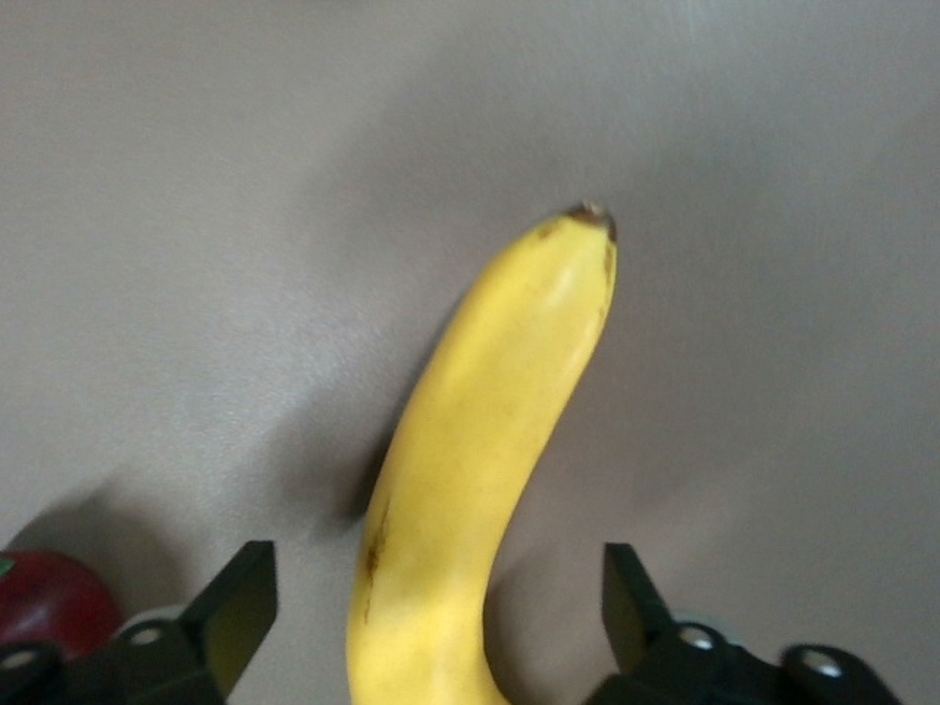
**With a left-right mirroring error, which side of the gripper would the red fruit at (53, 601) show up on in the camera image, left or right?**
right

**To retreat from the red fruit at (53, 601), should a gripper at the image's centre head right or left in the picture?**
right

